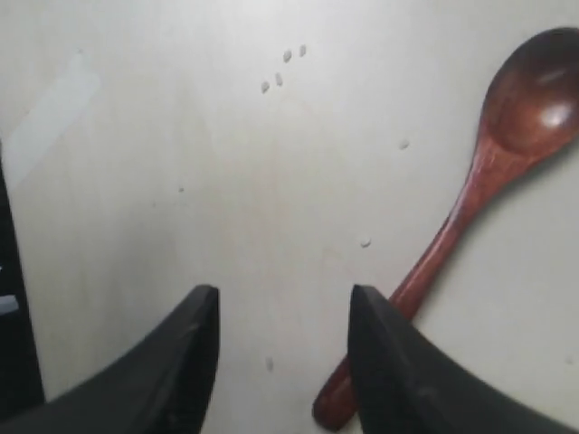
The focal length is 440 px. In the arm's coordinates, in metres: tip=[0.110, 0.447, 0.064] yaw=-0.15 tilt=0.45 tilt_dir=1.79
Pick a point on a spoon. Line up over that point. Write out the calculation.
Spoon: at (529, 117)
Going straight down, the gripper lands at: (311, 285)
Error right in the image ~ 0.085 m
Error up in the image ~ 0.068 m
Image right, in the arm's axes = (cos(yaw), sin(yaw)) = (cos(-0.15), sin(-0.15)) = (0.989, -0.149)
Image up, in the arm's axes = (-sin(yaw), cos(yaw)) = (0.149, 0.989)
Move = error right * image right + error up * image up = 0.085 * (0.989, -0.149) + 0.068 * (0.149, 0.989) = (0.094, 0.055) m
Goal = tip + move = (0.110, 0.447) + (0.094, 0.055) = (0.204, 0.502) m
Distance to move = sqrt(0.094**2 + 0.055**2) = 0.109 m
Already lined up (within 0.02 m)? 0.109 >= 0.02, so no
